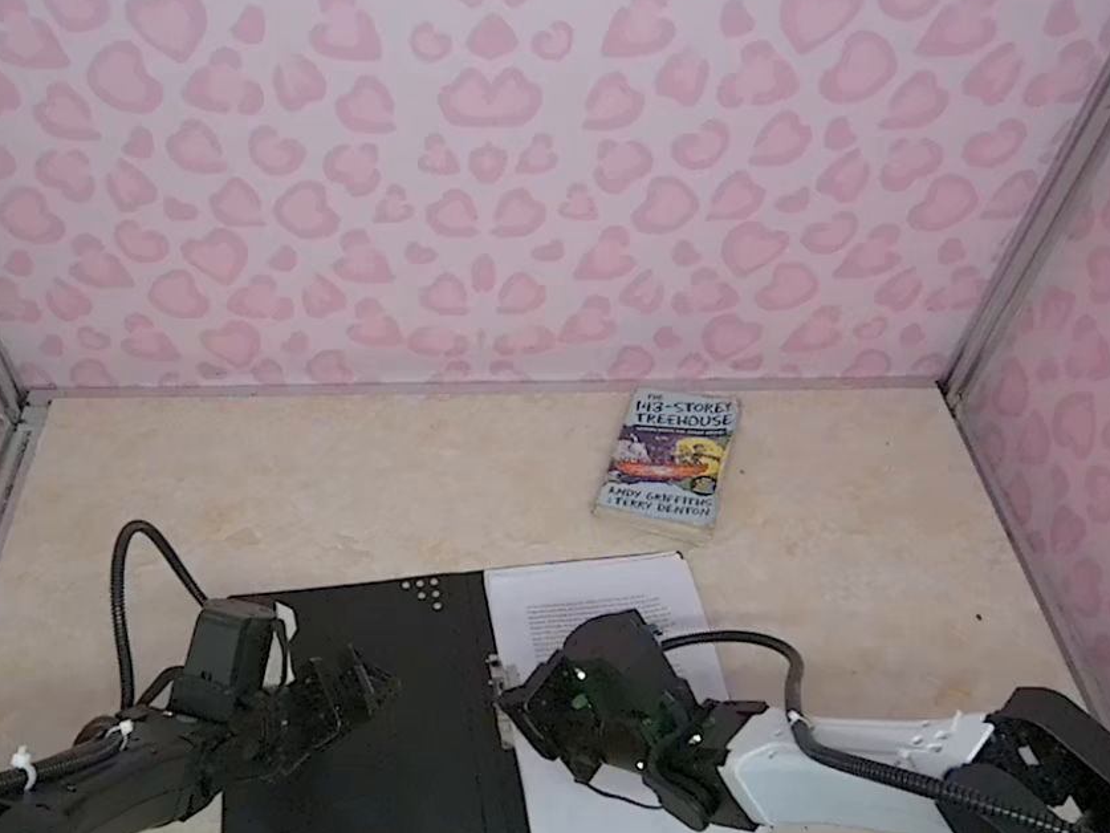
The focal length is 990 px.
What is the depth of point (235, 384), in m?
1.267
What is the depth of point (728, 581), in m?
1.058
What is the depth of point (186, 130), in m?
1.002
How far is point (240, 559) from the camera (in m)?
1.080
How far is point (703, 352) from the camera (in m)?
1.243
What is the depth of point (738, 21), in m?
0.932
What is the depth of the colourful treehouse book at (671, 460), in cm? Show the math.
Actual size ≈ 13.9 cm
Edge pixels: (610, 446), (732, 475)
Size in pixels = √((732 - 610)² + (475 - 446)²) = 125 px
Distance = focal length × actual size / size in pixels = 990 × 13.9 / 125 = 110.1 cm
